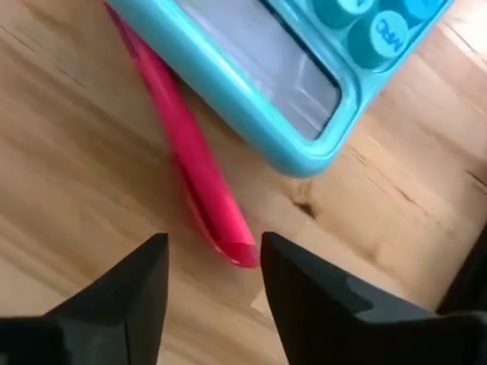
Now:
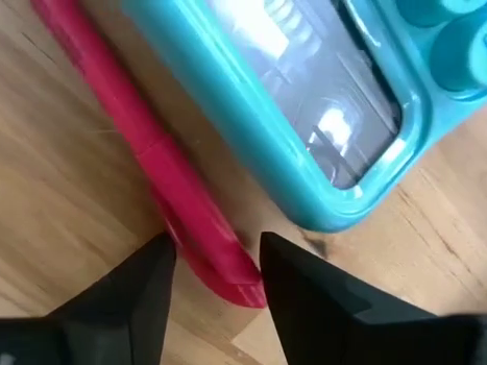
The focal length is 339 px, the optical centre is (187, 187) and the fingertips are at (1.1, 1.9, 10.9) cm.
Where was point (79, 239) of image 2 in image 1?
[115, 227]
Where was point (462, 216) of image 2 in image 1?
[408, 169]
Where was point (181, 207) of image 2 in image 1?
[196, 183]
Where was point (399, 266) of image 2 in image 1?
[373, 217]
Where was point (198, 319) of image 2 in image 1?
[219, 287]
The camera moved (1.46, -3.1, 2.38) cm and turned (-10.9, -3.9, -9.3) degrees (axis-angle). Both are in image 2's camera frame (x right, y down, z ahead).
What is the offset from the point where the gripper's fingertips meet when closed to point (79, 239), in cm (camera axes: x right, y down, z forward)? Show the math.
Match in image 1: (115, 227)
Lens distortion: small
With the camera's turn undone = (115, 227) rotated by (10.9, 3.9, 9.3) degrees = (139, 152)
Shift in y = 152 − 239 = -87 px
Pixels from centre = 152 − 187 = -35 px
Depth = (focal length × move down − pixels from centre × move ahead) ÷ shift = (339 × (-3.1) − (-35) × 2.38) ÷ (-87) = (-1050.9 − (-83.3)) ÷ (-87) = -967.6 ÷ (-87) = 11.1 cm
Right of the camera = (x − centre x) × depth ÷ focal length = (79 − 187) × 11.1 ÷ 339 = -3.5 cm
Down from the camera = (y − centre y) × depth ÷ focal length = (239 − 187) × 11.1 ÷ 339 = 1.7 cm
From the fingertips = (right, down, depth) − fingertips = (-3.5, 1.7, 11.1) − (1.1, 1.9, 10.9) = (-4.6, -0.2, 0.2) cm
Between the fingers? maybe
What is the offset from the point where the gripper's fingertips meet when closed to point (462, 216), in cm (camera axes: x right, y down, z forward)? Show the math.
Match in image 1: (408, 169)
Lens distortion: small
With the camera's turn undone = (408, 169) rotated by (10.9, 3.9, 9.3) degrees = (453, 142)
Shift in y = 142 − 216 = -74 px
Pixels from centre = 142 − 187 = -45 px
Depth = (focal length × move down − pixels from centre × move ahead) ÷ shift = (339 × (-3.1) − (-45) × 2.38) ÷ (-74) = (-1050.9 − (-107.1)) ÷ (-74) = -943.8 ÷ (-74) = 12.8 cm
Right of the camera ≈ 10.6 cm
Down from the camera ≈ 1.1 cm
From the fingertips = (right, down, depth) − fingertips = (10.6, 1.1, 12.8) − (1.1, 1.9, 10.9) = (9.5, -0.8, 1.9) cm
Between the fingers? no
